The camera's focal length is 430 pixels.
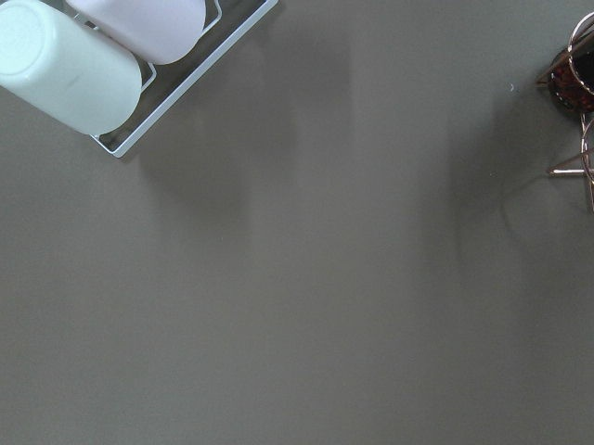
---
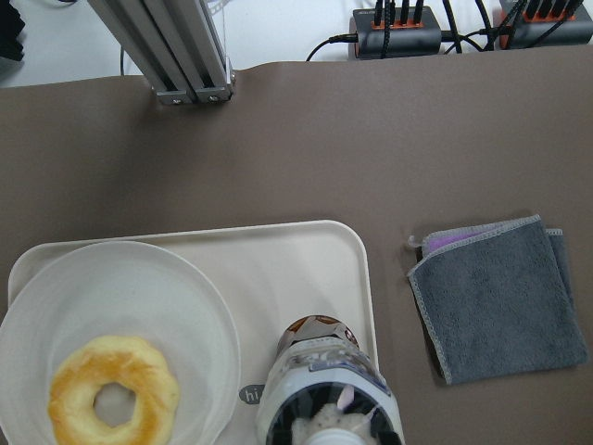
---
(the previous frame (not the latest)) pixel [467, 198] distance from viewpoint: 0.40m
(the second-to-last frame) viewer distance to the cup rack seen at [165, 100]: 0.41m
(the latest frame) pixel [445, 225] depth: 0.38m
